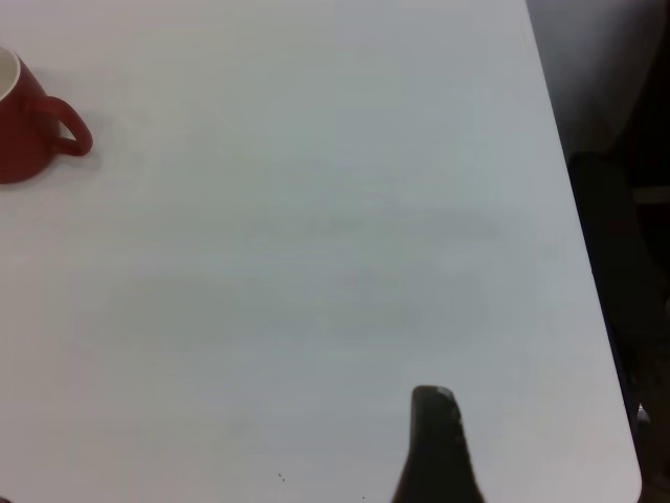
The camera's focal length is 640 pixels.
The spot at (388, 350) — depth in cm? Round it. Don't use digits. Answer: Forty-eight centimetres.
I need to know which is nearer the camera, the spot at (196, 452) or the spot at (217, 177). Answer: The spot at (196, 452).
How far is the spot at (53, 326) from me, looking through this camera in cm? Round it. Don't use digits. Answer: Forty-eight centimetres.
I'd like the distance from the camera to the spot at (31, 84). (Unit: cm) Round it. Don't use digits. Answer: Fifty centimetres.
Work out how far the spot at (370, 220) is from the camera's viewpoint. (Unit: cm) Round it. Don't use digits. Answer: Fifty-four centimetres.
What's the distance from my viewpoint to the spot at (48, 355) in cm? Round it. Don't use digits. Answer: Forty-seven centimetres.
